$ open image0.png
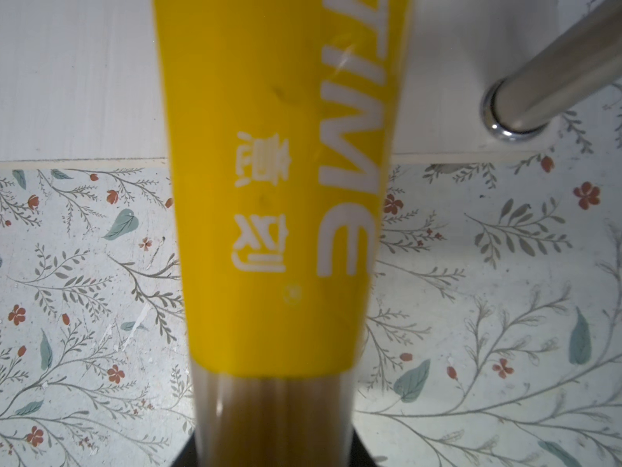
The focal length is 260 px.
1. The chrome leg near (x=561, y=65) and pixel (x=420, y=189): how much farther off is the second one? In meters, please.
Pixel (x=420, y=189) is 0.097 meters farther back.
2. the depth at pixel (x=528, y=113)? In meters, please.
Somewhere near 0.127 meters.
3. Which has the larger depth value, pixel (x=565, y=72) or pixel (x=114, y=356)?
Pixel (x=114, y=356).
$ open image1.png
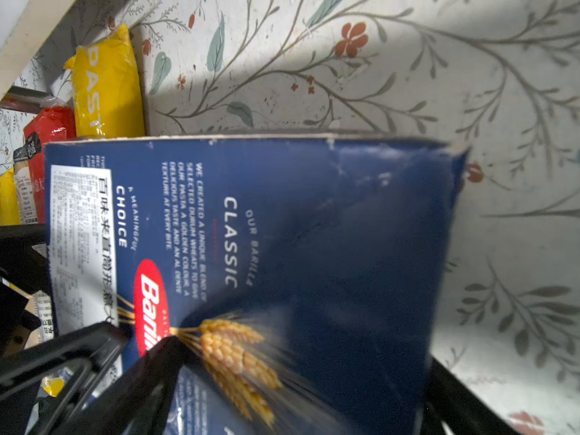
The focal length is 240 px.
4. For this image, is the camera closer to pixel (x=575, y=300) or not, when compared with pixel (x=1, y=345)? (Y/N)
Y
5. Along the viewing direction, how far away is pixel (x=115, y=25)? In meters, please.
0.205 meters.
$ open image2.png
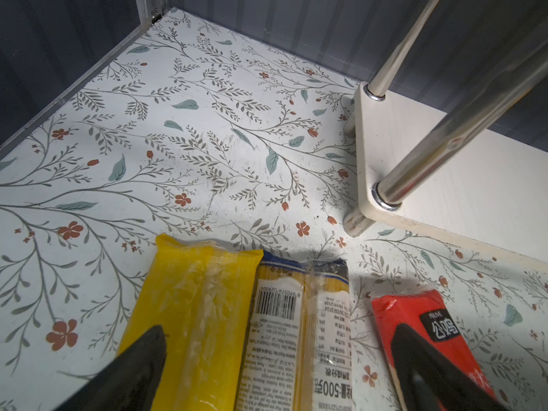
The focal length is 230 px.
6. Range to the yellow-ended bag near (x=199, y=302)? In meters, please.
It's roughly 0.168 meters from the lens.
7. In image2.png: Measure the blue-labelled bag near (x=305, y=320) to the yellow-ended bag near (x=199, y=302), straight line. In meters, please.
Around 0.083 meters, point to point.
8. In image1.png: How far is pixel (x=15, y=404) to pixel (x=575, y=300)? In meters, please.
0.254 meters
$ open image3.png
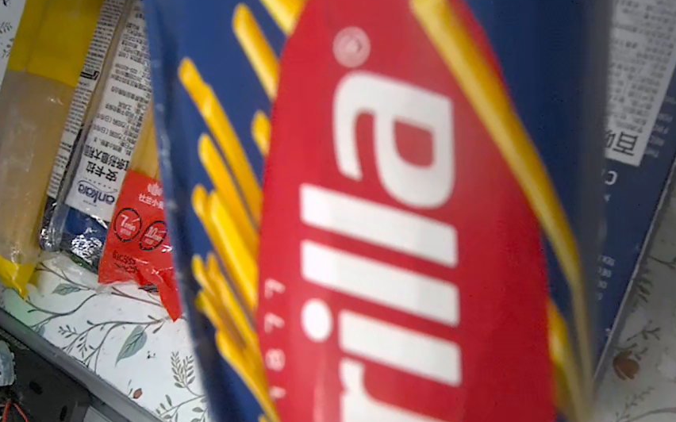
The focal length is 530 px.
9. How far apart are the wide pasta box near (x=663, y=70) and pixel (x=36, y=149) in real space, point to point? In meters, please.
About 0.416 meters, straight-line.
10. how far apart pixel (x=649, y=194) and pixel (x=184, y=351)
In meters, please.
Estimated: 0.300 meters.
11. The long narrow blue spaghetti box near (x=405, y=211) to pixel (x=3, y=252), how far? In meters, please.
0.454 meters or so.
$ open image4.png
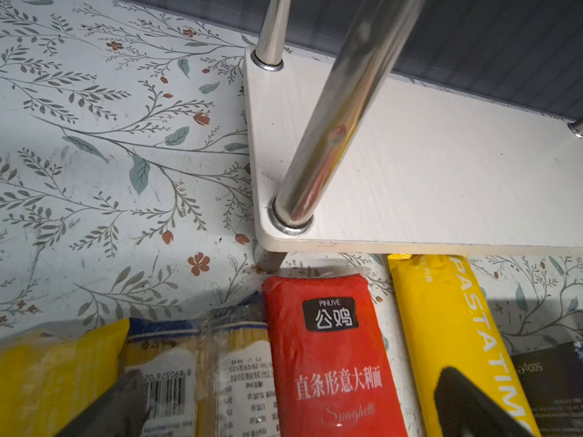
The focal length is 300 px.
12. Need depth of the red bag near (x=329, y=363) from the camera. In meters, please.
Estimated at 0.184 meters.
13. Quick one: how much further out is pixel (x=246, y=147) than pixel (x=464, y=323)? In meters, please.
Pixel (x=246, y=147) is farther by 0.068 meters.
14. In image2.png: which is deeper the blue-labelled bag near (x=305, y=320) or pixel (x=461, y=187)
It's pixel (x=461, y=187).
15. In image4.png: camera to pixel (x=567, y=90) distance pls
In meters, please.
0.618 meters, roughly.
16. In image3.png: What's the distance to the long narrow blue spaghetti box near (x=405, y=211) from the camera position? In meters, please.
About 0.050 meters from the camera.
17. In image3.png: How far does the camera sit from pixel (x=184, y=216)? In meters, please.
Depth: 0.070 meters.
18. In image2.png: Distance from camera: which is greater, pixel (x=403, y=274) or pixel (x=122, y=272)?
It would be pixel (x=403, y=274).
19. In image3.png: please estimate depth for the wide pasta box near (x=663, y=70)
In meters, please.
About 0.185 meters.
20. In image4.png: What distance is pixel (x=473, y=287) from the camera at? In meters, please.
Approximately 0.257 meters.
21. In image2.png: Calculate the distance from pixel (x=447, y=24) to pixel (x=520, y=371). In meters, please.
0.479 meters
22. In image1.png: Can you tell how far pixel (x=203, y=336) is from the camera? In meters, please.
I'd estimate 0.084 meters.
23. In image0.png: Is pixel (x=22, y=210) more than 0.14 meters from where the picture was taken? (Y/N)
Y
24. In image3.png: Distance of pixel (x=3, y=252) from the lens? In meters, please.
That's 0.430 meters.
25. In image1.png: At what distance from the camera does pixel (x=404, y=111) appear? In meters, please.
About 0.111 meters from the camera.
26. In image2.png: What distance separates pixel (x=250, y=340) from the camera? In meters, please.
Roughly 0.173 meters.
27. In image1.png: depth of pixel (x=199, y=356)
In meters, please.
Approximately 0.086 meters.
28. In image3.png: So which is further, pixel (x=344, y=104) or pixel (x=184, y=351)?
Looks like pixel (x=184, y=351).
